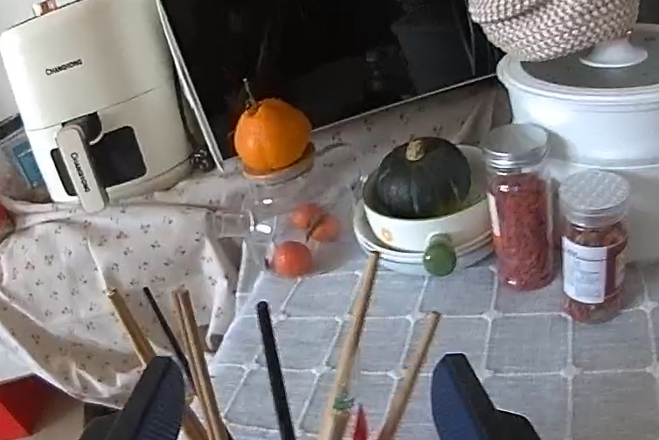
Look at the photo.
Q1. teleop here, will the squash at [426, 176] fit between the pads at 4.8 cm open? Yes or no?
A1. no

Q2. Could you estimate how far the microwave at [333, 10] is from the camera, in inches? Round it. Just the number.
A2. 23

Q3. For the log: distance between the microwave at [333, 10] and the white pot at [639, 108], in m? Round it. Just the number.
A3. 0.36

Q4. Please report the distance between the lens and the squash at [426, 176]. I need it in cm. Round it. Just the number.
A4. 52

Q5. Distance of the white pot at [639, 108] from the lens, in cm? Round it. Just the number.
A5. 36

